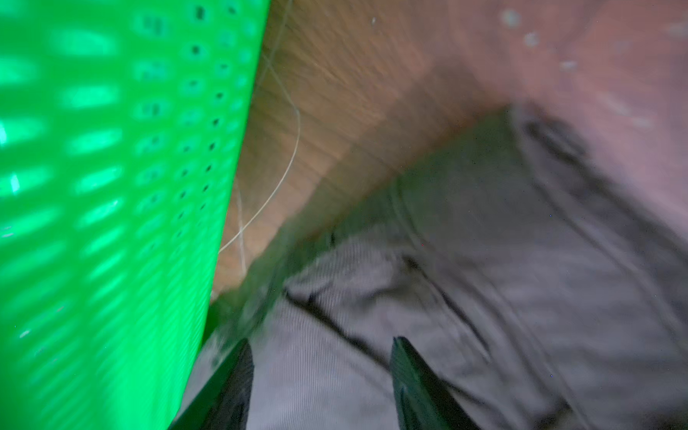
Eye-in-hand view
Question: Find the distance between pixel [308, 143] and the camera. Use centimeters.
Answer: Close to 10.4 cm.

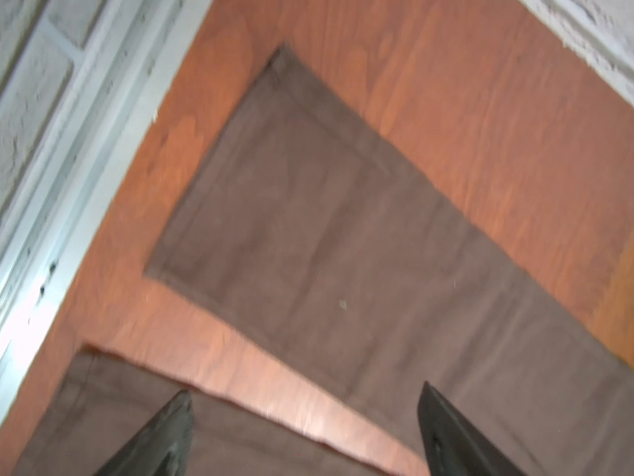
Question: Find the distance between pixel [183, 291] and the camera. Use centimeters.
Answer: Close to 23.2 cm.

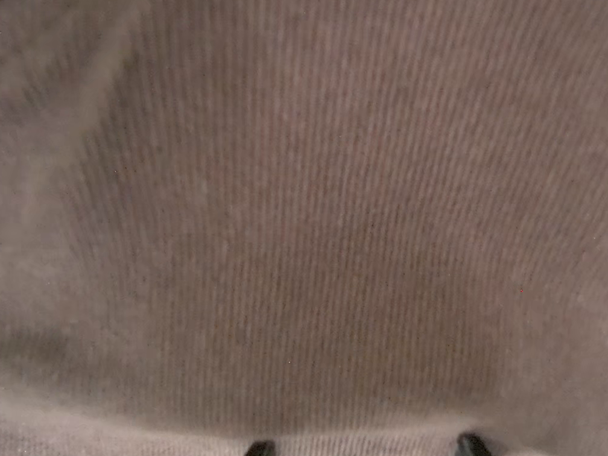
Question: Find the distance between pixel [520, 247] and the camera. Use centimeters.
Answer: Close to 6.4 cm.

